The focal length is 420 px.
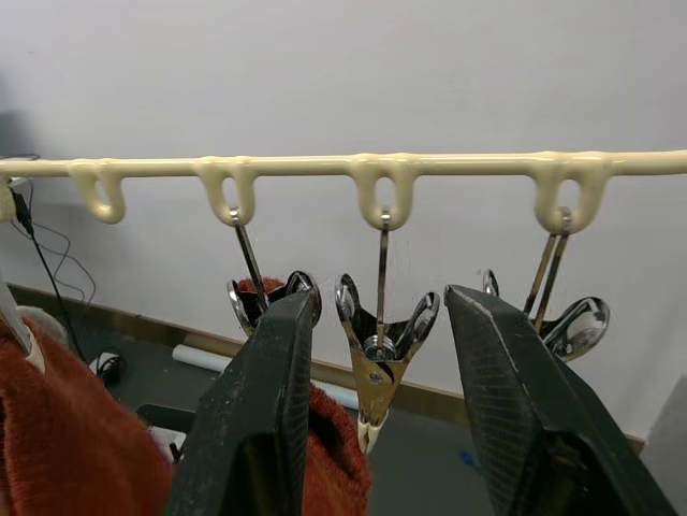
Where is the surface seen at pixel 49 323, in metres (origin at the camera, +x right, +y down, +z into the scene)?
(-0.135, 0.032, 0.190)

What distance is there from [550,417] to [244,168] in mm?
128

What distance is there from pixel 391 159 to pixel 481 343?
0.256 ft

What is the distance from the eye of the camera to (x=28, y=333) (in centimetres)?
14.8

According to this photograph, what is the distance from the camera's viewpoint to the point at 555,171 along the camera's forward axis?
133 millimetres

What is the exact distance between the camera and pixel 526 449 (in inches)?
2.46

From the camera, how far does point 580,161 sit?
0.429 feet

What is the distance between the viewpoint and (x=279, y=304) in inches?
3.56

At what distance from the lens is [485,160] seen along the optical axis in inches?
5.49

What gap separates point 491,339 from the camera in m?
0.077

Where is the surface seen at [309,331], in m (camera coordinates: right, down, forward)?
(-0.007, 0.017, 0.093)

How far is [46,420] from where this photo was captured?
127 millimetres

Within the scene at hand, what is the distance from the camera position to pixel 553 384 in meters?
0.065

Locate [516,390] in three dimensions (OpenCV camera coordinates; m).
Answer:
(0.028, 0.022, 0.066)
